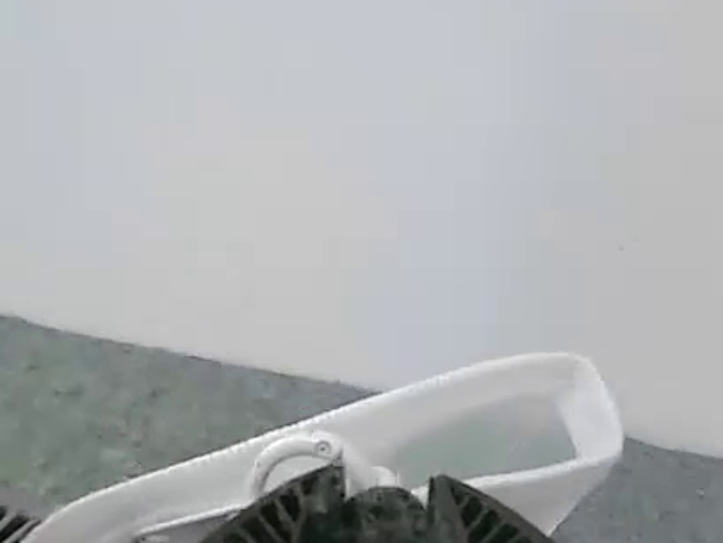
* **the wall at (390,109) distance from lens (inches):** 18
* **3D dist the wall at (390,109) to pixel (351,285) (inches):** 4
* **measured distance pixel (476,137) to pixel (113,43) (inches):** 8
* **pixel (262,200) distance to camera (inches):** 20
